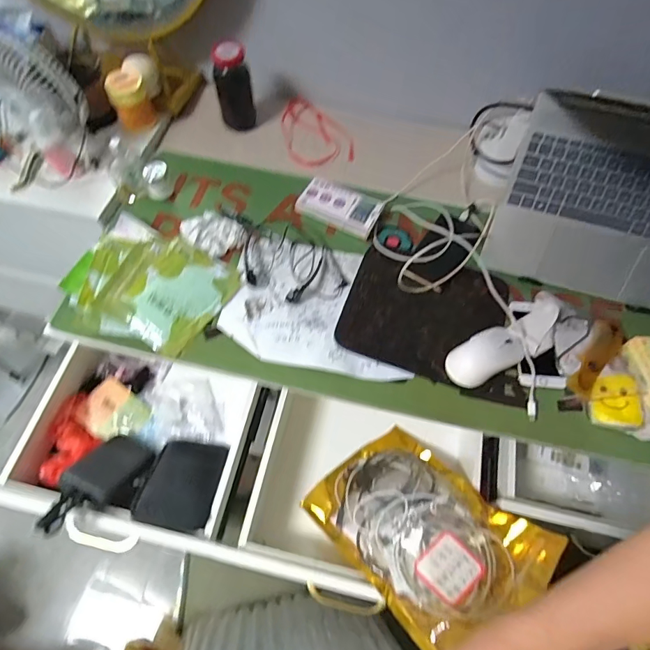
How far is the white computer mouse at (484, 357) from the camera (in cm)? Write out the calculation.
Endpoints: (448, 378), (519, 337)
Physical size ≈ 11.6 cm
Size in pixels = √((519 - 448)² + (378 - 337)²) = 82 px
Focal length ≈ 430 px
Distance from the camera = focal length × physical size / size in pixels = 430 × 11.6 / 82 = 60.8 cm
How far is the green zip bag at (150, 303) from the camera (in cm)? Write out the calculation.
Endpoints: (97, 243), (202, 331)
Physical size ≈ 20.7 cm
Size in pixels = √((202 - 97)² + (331 - 243)²) = 137 px
Distance from the camera = focal length × physical size / size in pixels = 430 × 20.7 / 137 = 65.0 cm
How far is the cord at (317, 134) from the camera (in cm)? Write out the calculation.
Endpoints: (283, 137), (352, 137)
Physical size ≈ 13.8 cm
Size in pixels = 352 - 283 = 69 px
Distance from the camera = focal length × physical size / size in pixels = 430 × 13.8 / 69 = 86.0 cm
